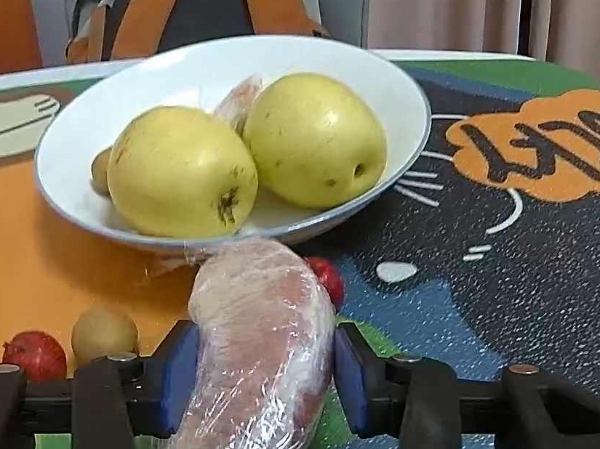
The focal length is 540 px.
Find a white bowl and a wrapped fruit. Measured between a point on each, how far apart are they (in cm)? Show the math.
White bowl: at (398, 86), depth: about 28.5 cm
Wrapped fruit: at (253, 362), depth: about 11.8 cm
Offset in the image plane: about 12.3 cm
Depth offset = 28.5 - 11.8 = 16.7 cm
Distance = sqrt(offset in the image plane^2 + depth offset^2) = sqrt(12.3^2 + 16.7^2) = 20.7 cm
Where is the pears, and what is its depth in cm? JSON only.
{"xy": [180, 170], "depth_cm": 20.7}
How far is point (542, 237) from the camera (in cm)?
23.6
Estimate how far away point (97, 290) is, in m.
0.238
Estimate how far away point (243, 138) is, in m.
0.241
